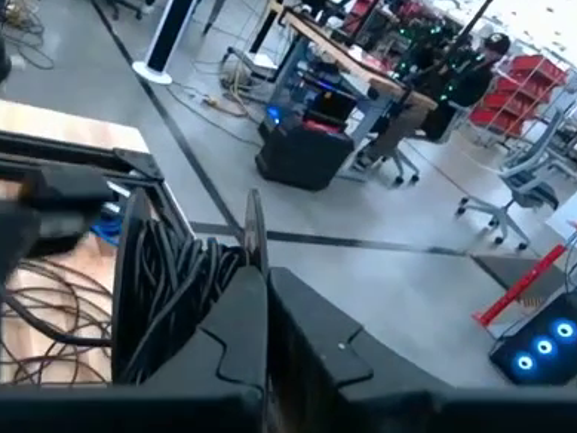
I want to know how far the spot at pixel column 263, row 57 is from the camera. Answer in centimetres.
410.5 centimetres
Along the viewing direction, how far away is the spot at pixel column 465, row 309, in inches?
113.3 inches
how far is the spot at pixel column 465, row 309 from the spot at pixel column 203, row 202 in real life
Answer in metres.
1.623 metres
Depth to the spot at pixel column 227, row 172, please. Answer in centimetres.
266.6 centimetres
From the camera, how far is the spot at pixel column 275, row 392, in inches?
3.5 inches
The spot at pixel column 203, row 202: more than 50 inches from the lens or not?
Yes
